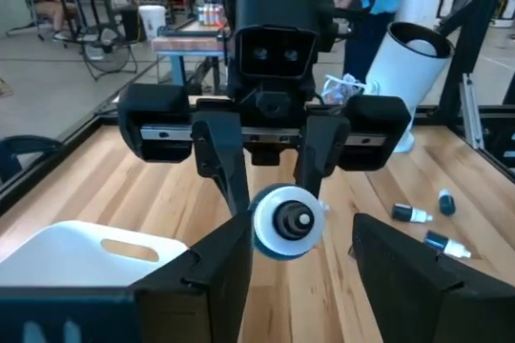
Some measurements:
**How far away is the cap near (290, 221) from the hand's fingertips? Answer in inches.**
0.5

